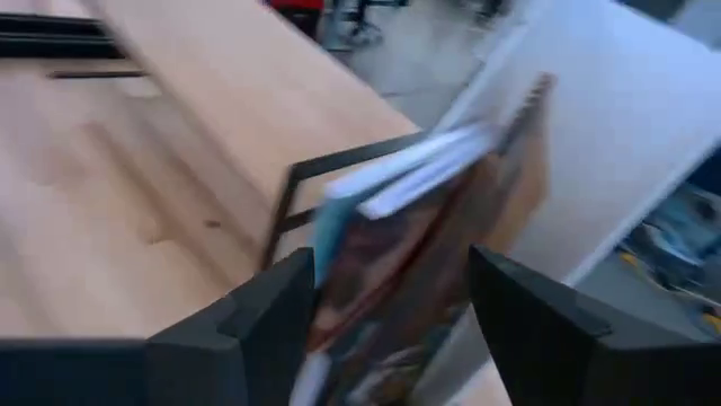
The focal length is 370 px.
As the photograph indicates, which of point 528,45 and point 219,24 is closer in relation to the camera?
point 528,45

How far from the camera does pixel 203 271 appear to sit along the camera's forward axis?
1.048 ft

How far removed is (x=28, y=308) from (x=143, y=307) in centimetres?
6.8

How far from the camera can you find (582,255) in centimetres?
16.3

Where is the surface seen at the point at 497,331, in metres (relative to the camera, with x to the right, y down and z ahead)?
(0.033, 0.031, 0.087)

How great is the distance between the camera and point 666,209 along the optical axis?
3.224 m

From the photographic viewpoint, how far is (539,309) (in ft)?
0.236

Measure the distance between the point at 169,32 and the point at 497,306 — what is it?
0.328 m

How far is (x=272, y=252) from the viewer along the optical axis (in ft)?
0.673

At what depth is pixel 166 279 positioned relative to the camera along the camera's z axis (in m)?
0.301

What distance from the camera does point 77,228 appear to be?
30.3 centimetres

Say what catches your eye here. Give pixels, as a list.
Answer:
- books (417, 214)

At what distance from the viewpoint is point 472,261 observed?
0.340ft

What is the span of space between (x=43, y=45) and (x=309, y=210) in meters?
0.473

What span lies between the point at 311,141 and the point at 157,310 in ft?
0.580

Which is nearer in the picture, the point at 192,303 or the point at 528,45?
the point at 528,45

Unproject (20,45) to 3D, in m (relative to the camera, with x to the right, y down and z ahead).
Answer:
(-0.397, -0.182, 0.426)

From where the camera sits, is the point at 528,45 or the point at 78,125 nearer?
the point at 528,45
